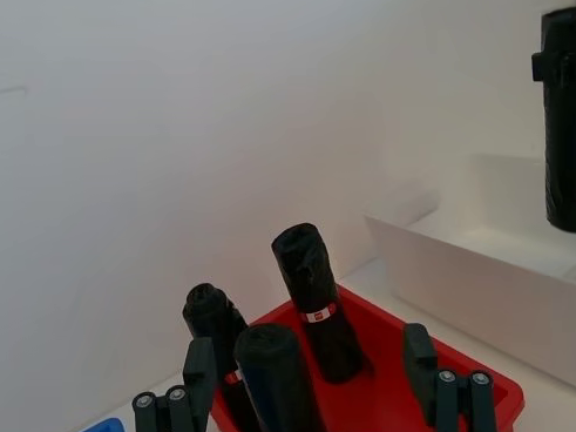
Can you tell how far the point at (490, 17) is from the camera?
about 657 mm
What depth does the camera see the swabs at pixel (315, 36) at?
I don't see the swabs anywhere in the frame.
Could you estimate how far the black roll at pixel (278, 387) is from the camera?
about 270 mm
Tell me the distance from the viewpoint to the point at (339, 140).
about 578 mm
